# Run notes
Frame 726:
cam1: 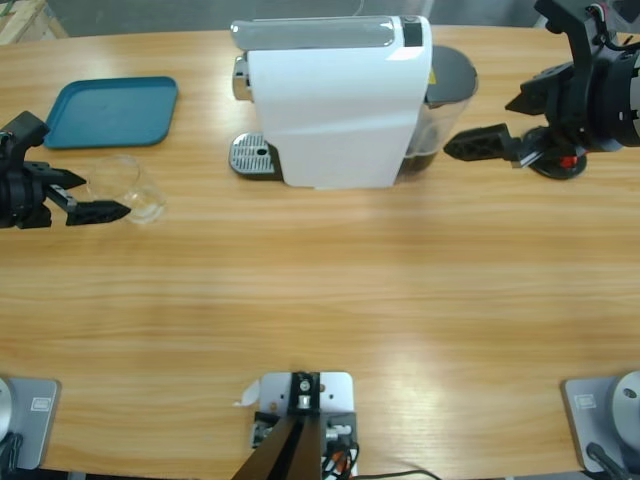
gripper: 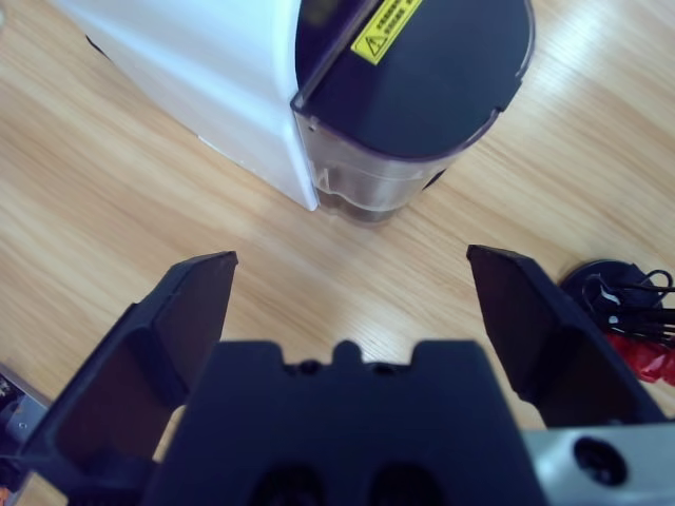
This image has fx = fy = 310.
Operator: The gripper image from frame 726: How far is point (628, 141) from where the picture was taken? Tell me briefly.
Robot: Depth: 11.8 in.
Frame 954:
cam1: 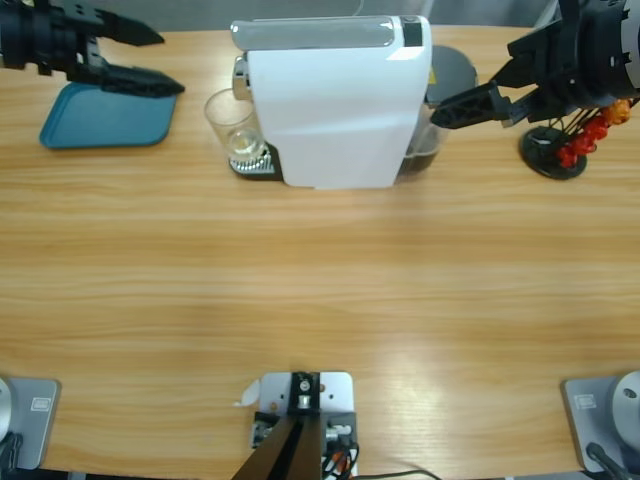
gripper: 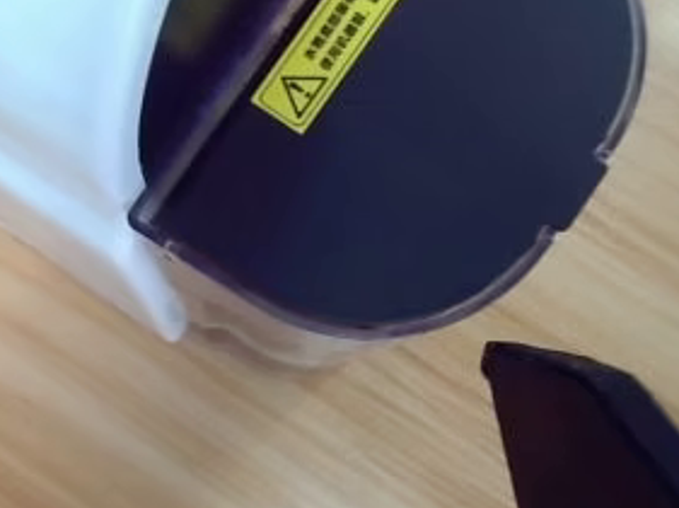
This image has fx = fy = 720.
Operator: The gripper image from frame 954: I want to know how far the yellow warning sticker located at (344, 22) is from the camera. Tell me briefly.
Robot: Approximately 6.0 in.
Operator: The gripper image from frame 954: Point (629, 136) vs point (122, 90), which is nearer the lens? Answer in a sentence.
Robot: Point (122, 90) is closer.
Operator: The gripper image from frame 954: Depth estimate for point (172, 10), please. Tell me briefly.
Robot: Roughly 5.9 in from the viewpoint.
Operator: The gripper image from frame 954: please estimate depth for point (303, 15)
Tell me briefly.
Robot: Estimated at 6.0 in.
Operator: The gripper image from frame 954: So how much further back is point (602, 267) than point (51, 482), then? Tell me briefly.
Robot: 2.2 in.
